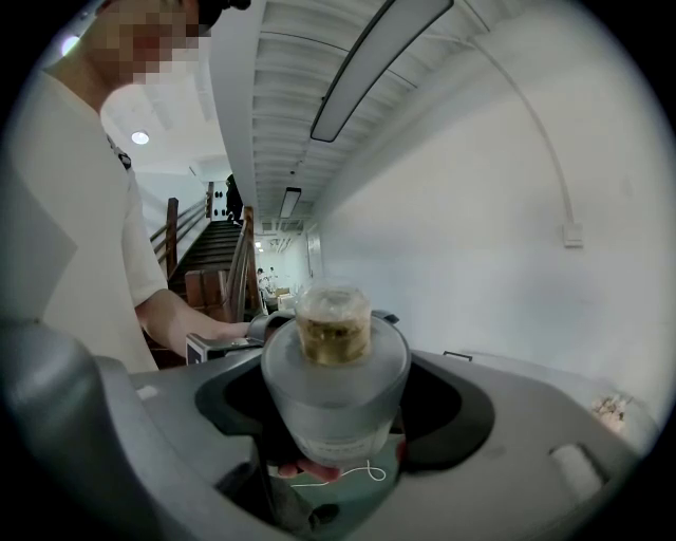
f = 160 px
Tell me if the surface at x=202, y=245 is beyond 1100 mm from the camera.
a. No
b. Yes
b.

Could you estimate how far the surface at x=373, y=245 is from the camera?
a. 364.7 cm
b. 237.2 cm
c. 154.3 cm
c.

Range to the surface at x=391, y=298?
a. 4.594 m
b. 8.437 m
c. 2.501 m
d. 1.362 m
d.

